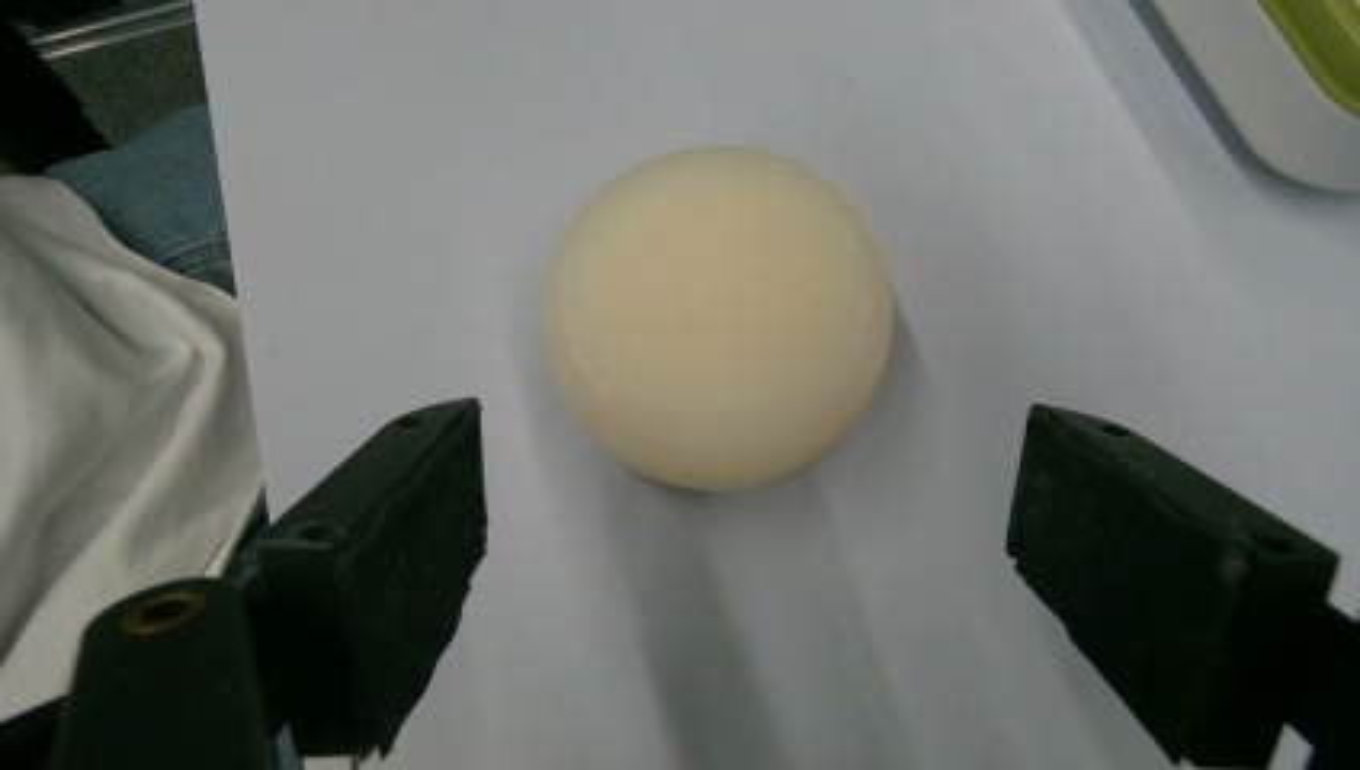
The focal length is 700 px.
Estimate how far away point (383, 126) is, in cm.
18.0
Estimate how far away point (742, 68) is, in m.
0.178
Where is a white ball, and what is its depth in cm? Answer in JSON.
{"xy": [720, 296], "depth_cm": 12.1}
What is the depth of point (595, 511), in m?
0.151
